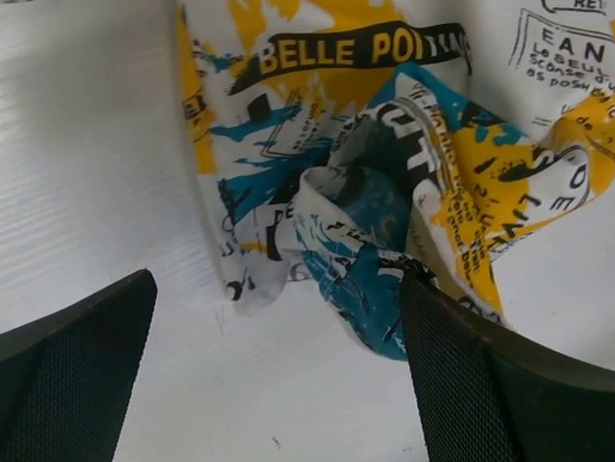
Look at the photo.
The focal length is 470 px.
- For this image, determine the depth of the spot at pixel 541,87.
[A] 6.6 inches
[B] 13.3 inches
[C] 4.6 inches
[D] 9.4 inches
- A
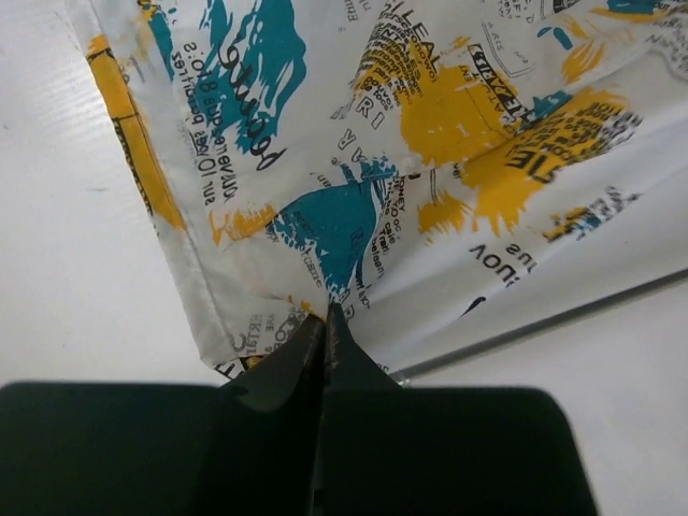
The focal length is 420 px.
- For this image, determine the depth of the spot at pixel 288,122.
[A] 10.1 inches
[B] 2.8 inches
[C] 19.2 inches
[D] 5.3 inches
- A
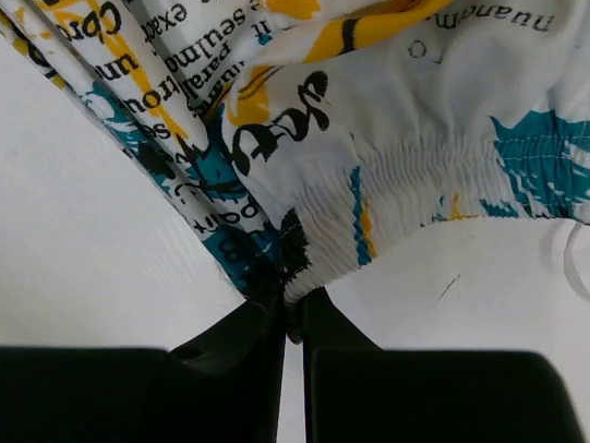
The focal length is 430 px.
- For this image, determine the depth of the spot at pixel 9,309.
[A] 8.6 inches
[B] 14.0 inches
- A
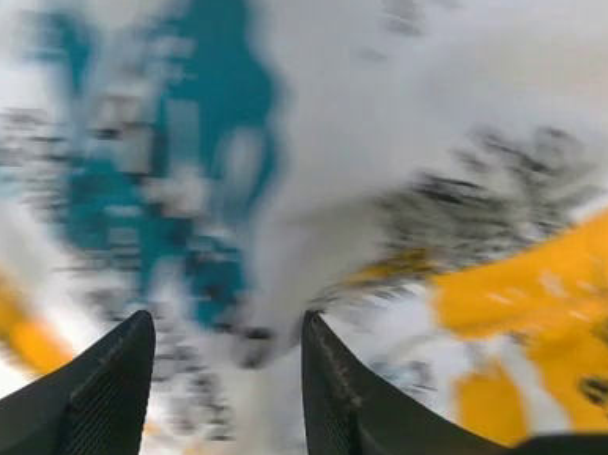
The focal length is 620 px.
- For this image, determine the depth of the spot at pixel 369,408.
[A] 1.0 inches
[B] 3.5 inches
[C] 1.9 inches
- B
